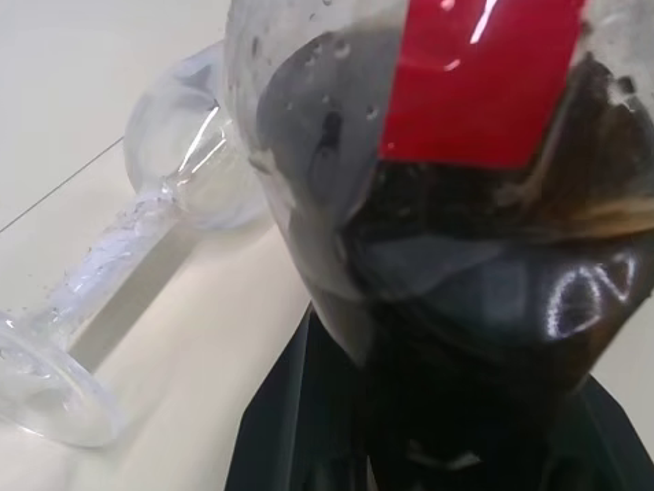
Question: Looking at this photo, what's the depth of the spot at pixel column 40, row 451?
Answer: Roughly 17.5 centimetres from the viewpoint.

Question: The spot at pixel column 13, row 451 vs the spot at pixel column 99, row 178, which is nearer the lens?
Answer: The spot at pixel column 13, row 451 is the nearer one.

Question: Find the depth of the spot at pixel column 18, row 244.
Answer: Close to 24.6 centimetres.

